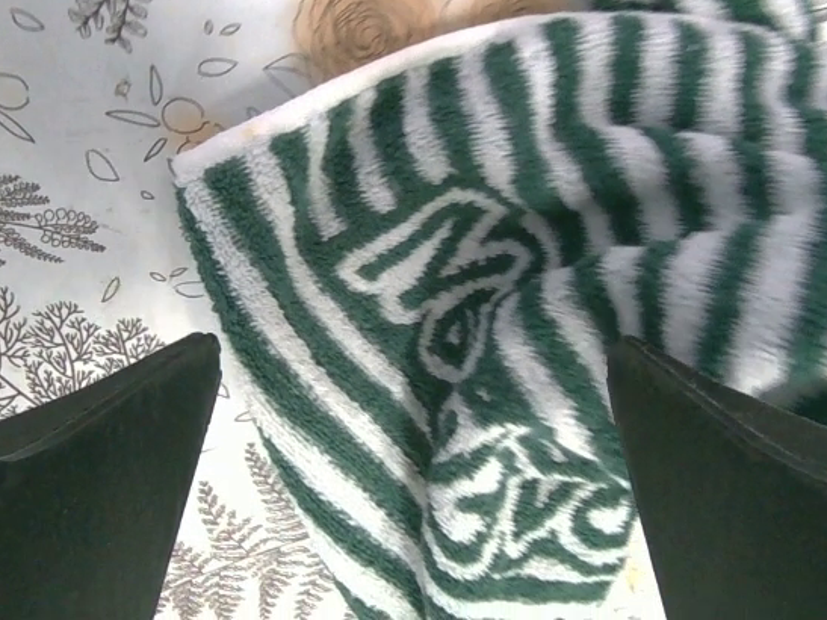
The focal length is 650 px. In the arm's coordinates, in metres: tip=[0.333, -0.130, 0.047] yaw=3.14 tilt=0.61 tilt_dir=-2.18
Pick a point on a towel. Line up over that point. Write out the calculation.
Towel: pixel (662, 173)
Where the gripper would land: (366, 290)
Offset right in the image ≈ 0.063 m
Offset up in the image ≈ 0.036 m
Image right, in the arm's axes = (cos(yaw), sin(yaw)) = (cos(3.14), sin(3.14)) = (-1.000, 0.002)
Image up, in the arm's axes = (-sin(yaw), cos(yaw)) = (-0.002, -1.000)
Move = offset right × image right + offset up × image up = 0.063 × (-1.000, 0.002) + 0.036 × (-0.002, -1.000) = (-0.063, -0.036) m
Target = tip + move = (0.333, -0.130) + (-0.063, -0.036) = (0.270, -0.166) m
Length of the move = √((-0.063)² + (-0.036)²) = 0.073 m
Lined up before the move (within 0.02 m)? 0.073 ≥ 0.02, so no
